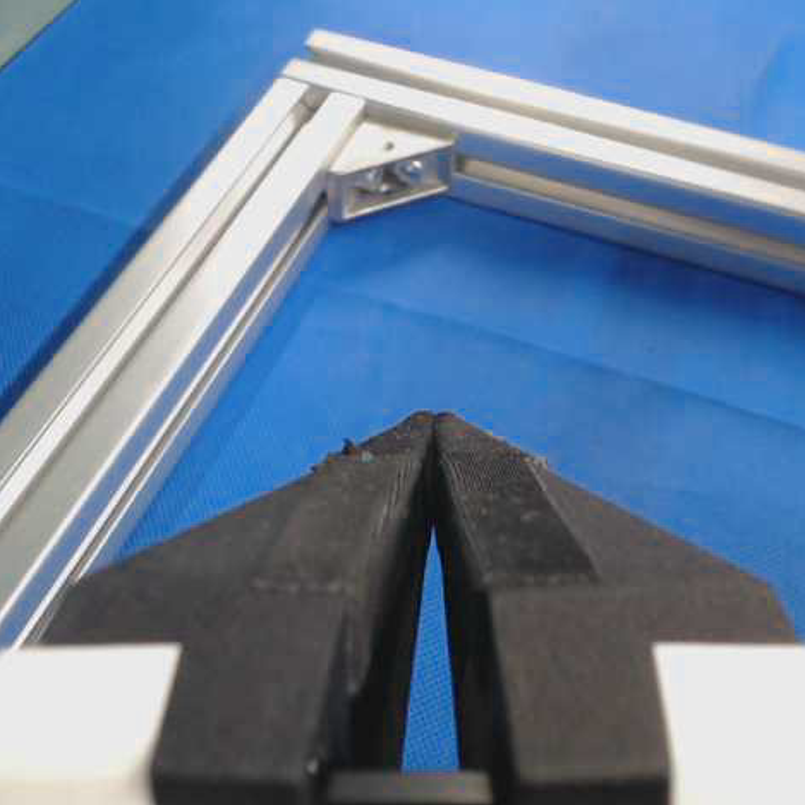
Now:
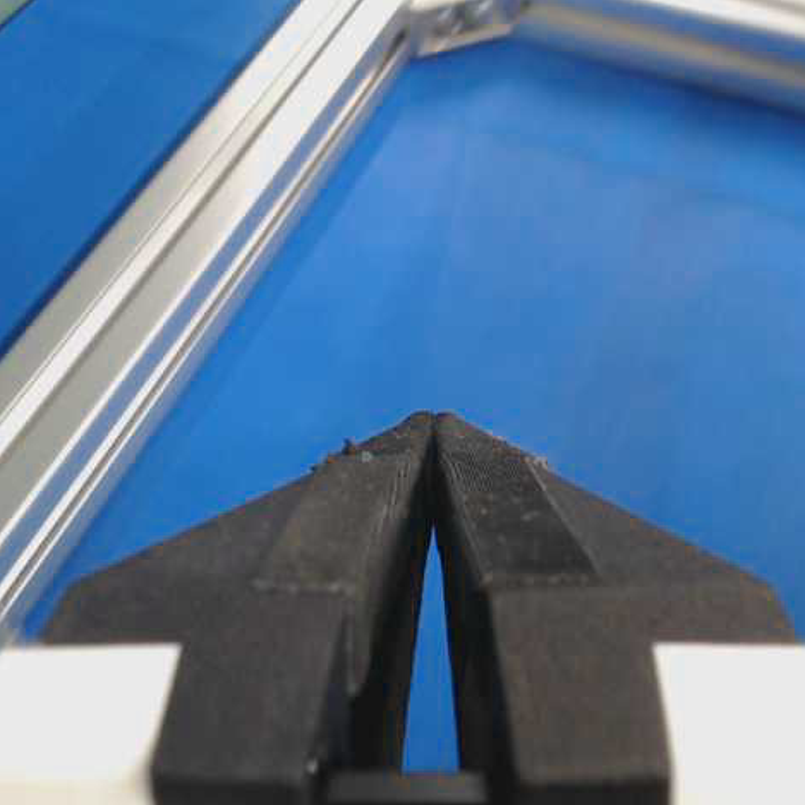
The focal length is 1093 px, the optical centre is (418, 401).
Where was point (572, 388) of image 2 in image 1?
hidden
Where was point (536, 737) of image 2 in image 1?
on the gripper
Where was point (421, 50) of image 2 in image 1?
[345, 213]
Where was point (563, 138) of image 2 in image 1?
[498, 316]
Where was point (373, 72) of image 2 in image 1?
[287, 245]
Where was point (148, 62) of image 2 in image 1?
[40, 230]
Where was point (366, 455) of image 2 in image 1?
on the gripper
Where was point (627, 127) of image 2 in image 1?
[568, 302]
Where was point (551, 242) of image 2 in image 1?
hidden
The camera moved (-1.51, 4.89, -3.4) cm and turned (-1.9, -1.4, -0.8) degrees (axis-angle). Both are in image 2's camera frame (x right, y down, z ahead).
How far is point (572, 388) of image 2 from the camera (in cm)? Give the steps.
Match in image 1: hidden, so can't triangulate
Estimated depth: about 28.5 cm
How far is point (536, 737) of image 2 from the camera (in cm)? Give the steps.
Match in image 1: it moves with the camera, so can't triangulate
Estimated depth: about 6.3 cm
